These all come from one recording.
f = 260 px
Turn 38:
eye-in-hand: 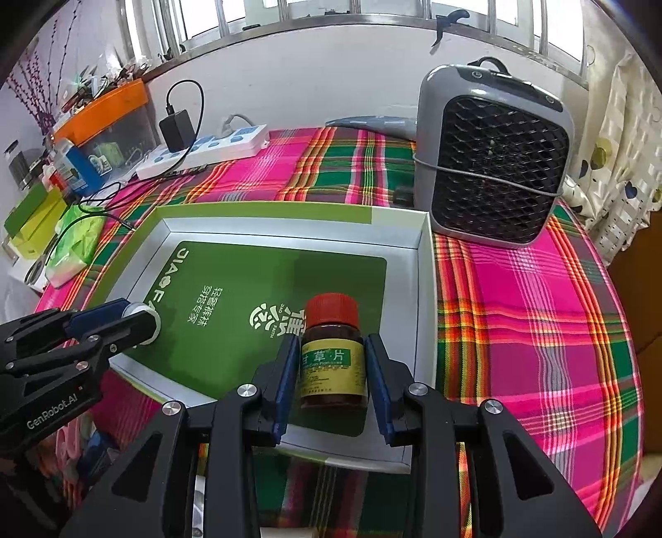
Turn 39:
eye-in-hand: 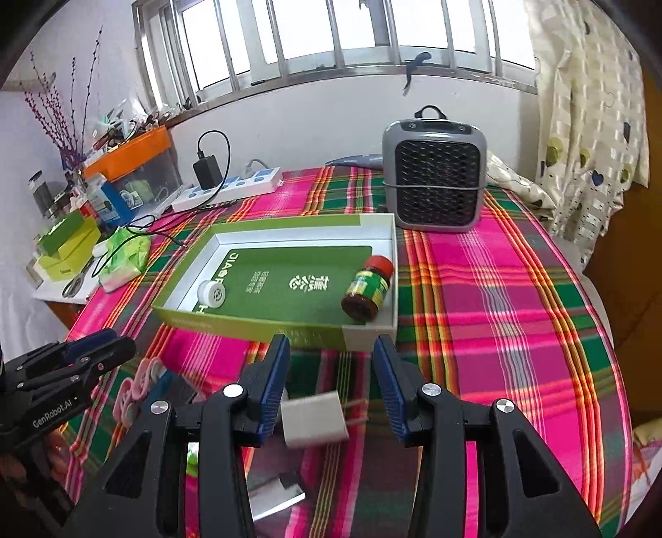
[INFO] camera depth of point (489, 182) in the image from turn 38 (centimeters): 13.2
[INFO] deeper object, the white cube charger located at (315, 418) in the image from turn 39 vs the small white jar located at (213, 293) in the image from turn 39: small white jar
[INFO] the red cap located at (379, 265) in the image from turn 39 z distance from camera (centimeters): 21.5
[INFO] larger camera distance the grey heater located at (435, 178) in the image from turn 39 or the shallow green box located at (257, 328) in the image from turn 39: grey heater
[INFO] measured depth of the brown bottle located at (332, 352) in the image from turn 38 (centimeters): 10.0
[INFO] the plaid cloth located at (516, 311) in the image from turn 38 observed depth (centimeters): 13.9
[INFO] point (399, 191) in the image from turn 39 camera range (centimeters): 25.6
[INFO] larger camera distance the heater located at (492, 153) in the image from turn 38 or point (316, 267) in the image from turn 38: point (316, 267) in the image from turn 38
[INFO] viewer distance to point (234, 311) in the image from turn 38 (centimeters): 15.8
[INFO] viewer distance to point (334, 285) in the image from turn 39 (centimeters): 24.5
